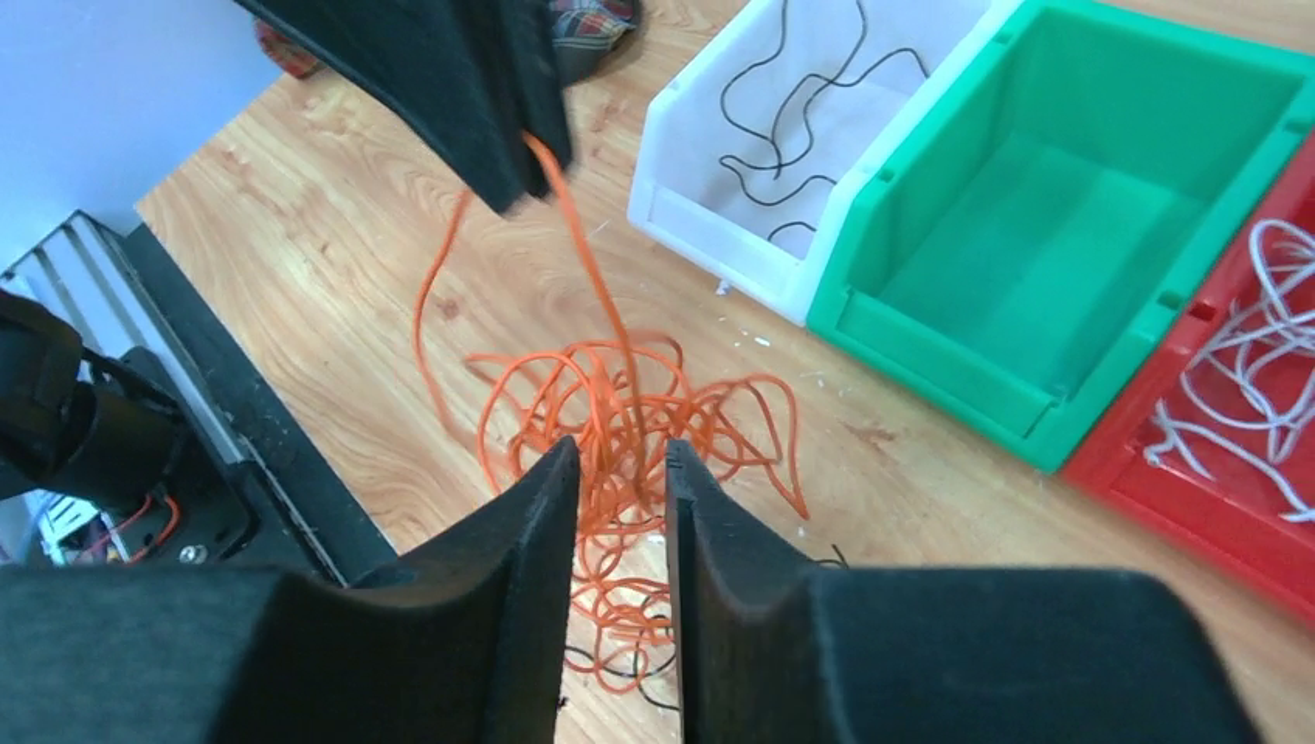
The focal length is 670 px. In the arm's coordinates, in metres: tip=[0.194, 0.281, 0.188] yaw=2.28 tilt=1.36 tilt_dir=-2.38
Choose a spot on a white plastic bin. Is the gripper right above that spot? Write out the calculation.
White plastic bin: pixel (697, 213)
Where the gripper would land: (741, 590)
Gap right in the picture ~ -0.006 m
Gap up in the picture ~ 0.179 m
Picture right, in the arm's axes = (cos(yaw), sin(yaw)) = (cos(2.28), sin(2.28)) = (-0.651, 0.759)
Picture up, in the arm's axes = (-sin(yaw), cos(yaw)) = (-0.759, -0.651)
Move = gap right * picture right + gap up * picture up = -0.006 * (-0.651, 0.759) + 0.179 * (-0.759, -0.651) = (-0.132, -0.121) m
Goal = tip + move = (0.194, 0.281) + (-0.132, -0.121) = (0.062, 0.160) m
Distance to move = sqrt((-0.132)**2 + (-0.121)**2) = 0.179 m
Lined up (within 0.02 m)? 0.179 >= 0.02, so no
